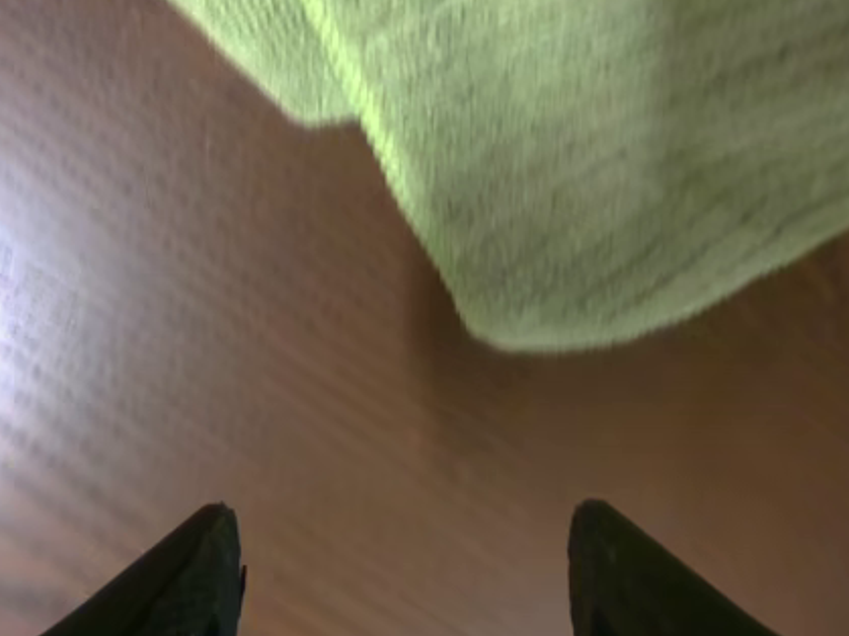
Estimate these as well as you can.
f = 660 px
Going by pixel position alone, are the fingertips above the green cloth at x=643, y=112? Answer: No
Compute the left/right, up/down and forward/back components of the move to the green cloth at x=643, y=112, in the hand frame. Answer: Right: 55 millimetres; up: 51 millimetres; forward: 80 millimetres
